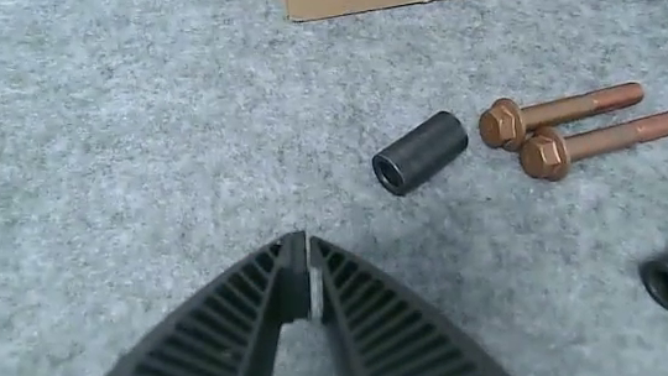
Query: From the camera, how far is the smooth black sleeve?
A: 136 centimetres B: 20 centimetres C: 38 centimetres D: 72 centimetres
Result: B
Query: the smooth black sleeve how wide
Result: 2 centimetres
Query: Compute the real length of the smooth black sleeve.
Result: 4 centimetres
